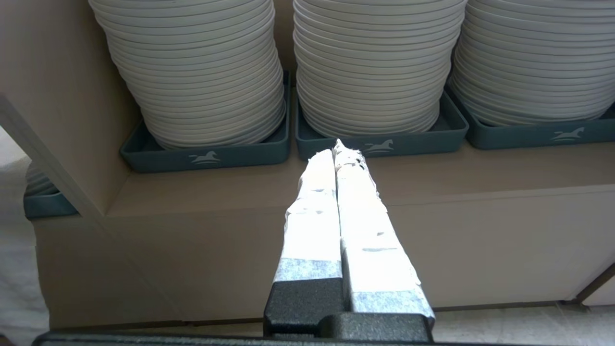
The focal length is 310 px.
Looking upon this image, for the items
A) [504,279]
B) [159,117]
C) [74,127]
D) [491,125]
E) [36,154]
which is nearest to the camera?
[36,154]

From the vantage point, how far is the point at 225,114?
436 mm

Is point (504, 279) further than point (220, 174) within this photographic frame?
Yes

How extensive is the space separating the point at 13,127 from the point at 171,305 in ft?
1.358

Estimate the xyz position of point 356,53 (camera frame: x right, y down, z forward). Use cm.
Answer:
(5.8, -15.2, 37.7)

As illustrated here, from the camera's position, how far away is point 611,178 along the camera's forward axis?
42.5cm

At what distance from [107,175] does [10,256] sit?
0.560ft

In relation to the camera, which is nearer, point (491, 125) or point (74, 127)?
point (74, 127)

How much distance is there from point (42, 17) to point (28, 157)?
181 millimetres

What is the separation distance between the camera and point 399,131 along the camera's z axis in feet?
1.487

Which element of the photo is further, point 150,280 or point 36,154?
point 150,280

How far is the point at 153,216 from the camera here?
16.63 inches

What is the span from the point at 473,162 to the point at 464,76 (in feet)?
0.458

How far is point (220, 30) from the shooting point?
0.368 metres

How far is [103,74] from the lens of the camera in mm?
437

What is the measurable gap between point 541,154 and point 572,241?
0.168 m

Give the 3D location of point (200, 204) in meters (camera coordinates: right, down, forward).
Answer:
(-0.153, 0.040, 0.428)

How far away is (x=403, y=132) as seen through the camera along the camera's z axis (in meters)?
0.453

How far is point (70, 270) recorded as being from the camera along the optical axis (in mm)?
504

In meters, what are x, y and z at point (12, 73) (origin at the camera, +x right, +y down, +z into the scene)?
(-0.304, -0.105, 0.307)

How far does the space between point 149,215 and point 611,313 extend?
0.946 metres

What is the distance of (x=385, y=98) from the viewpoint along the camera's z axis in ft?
1.357

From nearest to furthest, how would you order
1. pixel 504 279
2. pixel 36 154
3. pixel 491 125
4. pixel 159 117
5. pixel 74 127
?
1. pixel 36 154
2. pixel 74 127
3. pixel 159 117
4. pixel 491 125
5. pixel 504 279
